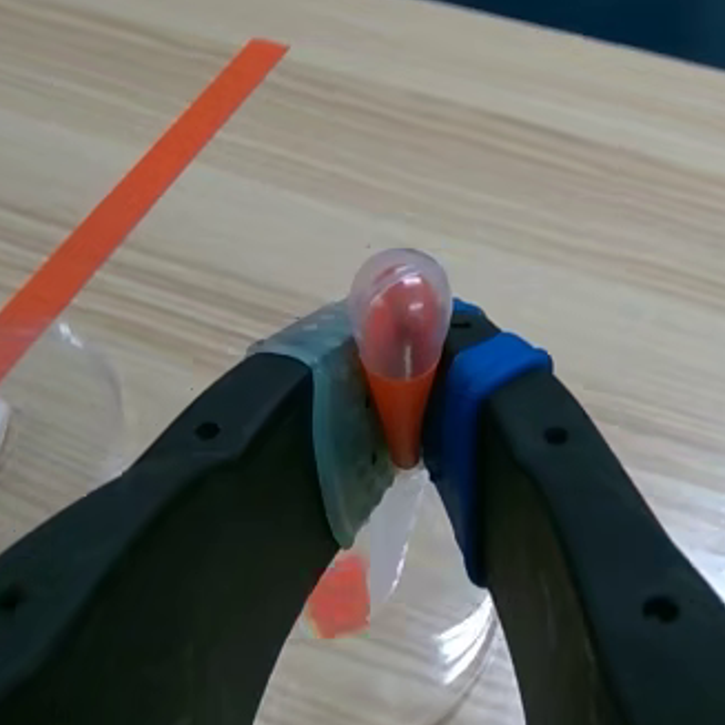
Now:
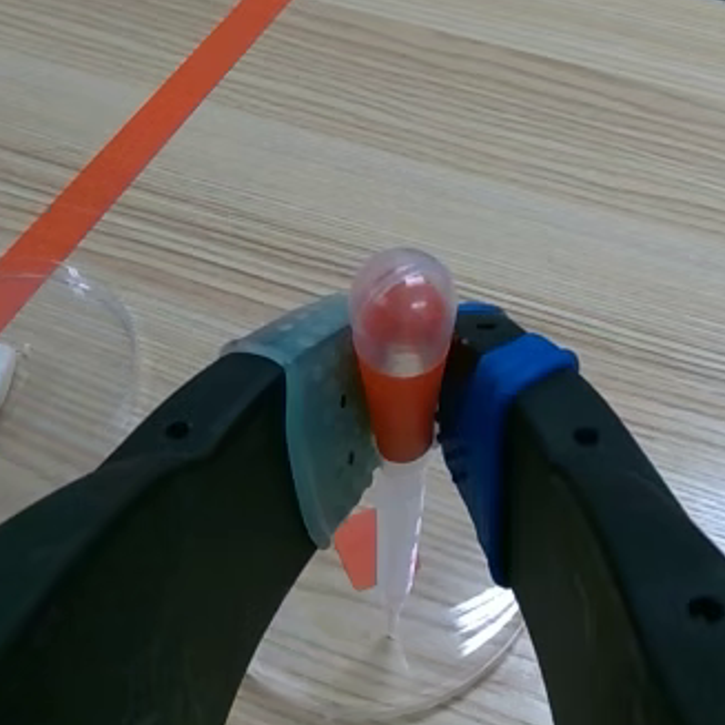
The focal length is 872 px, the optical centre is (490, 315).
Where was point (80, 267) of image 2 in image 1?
[72, 324]
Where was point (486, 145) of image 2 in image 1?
[459, 206]
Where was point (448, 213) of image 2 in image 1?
hidden
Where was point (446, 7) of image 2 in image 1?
[425, 69]
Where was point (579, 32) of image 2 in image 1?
[552, 94]
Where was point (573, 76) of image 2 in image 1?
[544, 138]
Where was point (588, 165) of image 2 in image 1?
[555, 226]
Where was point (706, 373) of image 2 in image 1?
[658, 431]
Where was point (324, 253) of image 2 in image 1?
[302, 312]
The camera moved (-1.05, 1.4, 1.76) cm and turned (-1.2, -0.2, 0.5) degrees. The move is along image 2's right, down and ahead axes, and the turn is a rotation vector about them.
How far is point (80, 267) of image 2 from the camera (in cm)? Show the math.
Same point in image 1: (72, 324)
Lens distortion: small
Corrected for the turn = (72, 324) rotated by (1.2, 0.2, -0.5) degrees = (76, 309)
Parallax in y = 309 - 267 = 42 px
Pixels from centre = 309 - 315 = -6 px
Depth = (focal length * move down - pixels from centre * move ahead) / parallax = (872 * 1.4 - (-6) * 1.76) / 42 = (1220.8 - (-10.56)) / 42 = 1231.36 / 42 = 29.3 cm
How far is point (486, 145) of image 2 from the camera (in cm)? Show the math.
Same point in image 1: (459, 206)
Lens distortion: small
Corrected for the turn = (459, 206) rotated by (1.2, 0.2, -0.5) degrees = (461, 188)
Parallax in y = 188 - 145 = 43 px
Pixels from centre = 188 - 315 = -127 px
Depth = (focal length * move down - pixels from centre * move ahead) / parallax = (872 * 1.4 - (-127) * 1.76) / 43 = (1220.8 - (-223.52)) / 43 = 1444.32 / 43 = 33.6 cm
